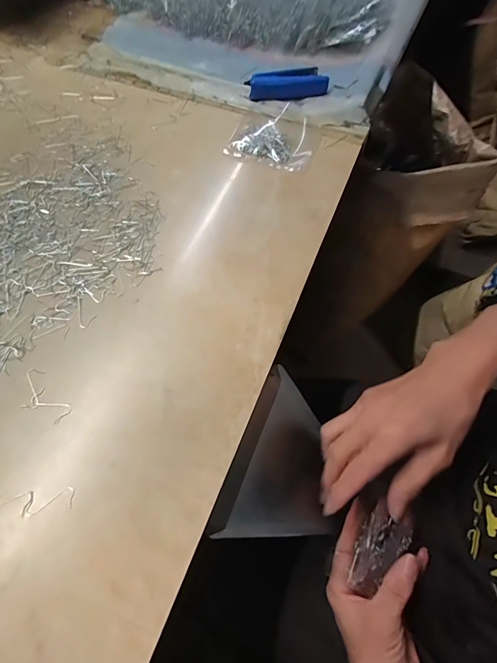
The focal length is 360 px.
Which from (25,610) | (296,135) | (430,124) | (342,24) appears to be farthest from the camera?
(430,124)

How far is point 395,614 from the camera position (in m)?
0.304

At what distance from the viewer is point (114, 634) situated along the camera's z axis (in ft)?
0.769

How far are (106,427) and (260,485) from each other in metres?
0.143

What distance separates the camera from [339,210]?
0.698 meters

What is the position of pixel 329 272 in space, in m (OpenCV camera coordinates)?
(0.172, -0.130, 0.813)

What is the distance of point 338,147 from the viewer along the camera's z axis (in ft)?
1.464

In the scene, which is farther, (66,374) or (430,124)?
(430,124)

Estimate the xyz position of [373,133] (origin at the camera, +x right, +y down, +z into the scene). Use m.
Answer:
(0.280, -0.451, 0.855)

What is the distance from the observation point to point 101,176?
1.312ft

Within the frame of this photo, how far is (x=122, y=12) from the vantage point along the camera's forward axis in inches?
21.74

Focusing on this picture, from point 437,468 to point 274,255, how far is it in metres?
0.232

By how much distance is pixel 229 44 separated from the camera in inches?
20.75

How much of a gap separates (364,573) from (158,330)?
28.1 centimetres

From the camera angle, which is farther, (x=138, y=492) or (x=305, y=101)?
(x=305, y=101)

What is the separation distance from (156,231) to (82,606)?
0.323m

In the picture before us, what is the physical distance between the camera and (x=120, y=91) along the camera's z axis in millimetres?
467

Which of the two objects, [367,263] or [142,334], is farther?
[367,263]

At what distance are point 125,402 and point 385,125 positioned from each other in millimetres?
873

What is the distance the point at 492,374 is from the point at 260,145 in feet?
1.082

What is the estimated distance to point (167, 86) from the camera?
477mm

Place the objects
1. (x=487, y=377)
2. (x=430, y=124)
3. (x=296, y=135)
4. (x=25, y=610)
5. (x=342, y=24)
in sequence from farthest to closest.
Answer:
(x=430, y=124), (x=342, y=24), (x=296, y=135), (x=487, y=377), (x=25, y=610)

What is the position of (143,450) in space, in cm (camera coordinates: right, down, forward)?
(-8.4, 9.4, 28.1)
